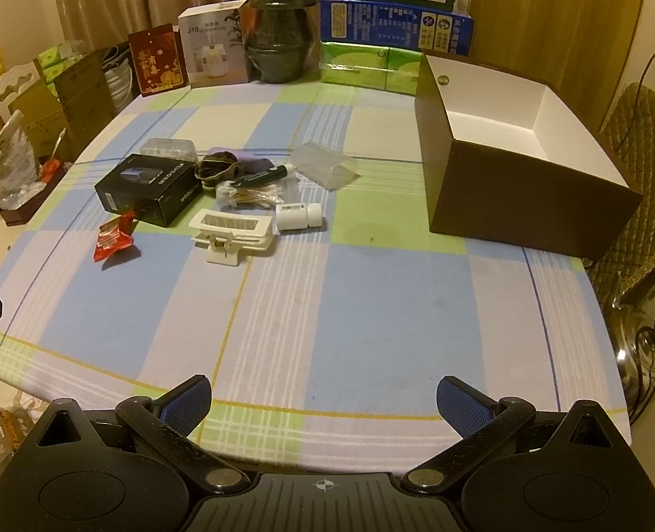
Q1. Is the surface at (576, 89) farther from the camera than the surface at (108, 320)?
A1. Yes.

Q2. For the surface at (149, 237) and the surface at (57, 101), whose distance to the camera is larger?
A2. The surface at (57, 101).

Q3. From the camera, how far is the surface at (558, 274)? Report lengths in inches.
A3. 13.2 inches.

Q4. How far is the surface at (472, 146) from me, looking through this camera? Report lengths in inches.
A4. 11.0 inches.

Q5. How far is the surface at (595, 373) from me, looking through this camera? Report lengths in inches.
A5. 10.0 inches.

Q6. Estimate how far the surface at (472, 146) lies from the surface at (558, 274) in the physical scene. Report lengths in inches.
A6. 7.4 inches.

Q7. How far do you reckon the surface at (57, 101) is from the surface at (149, 237)? Report lengths in inches.
A7. 42.4 inches.

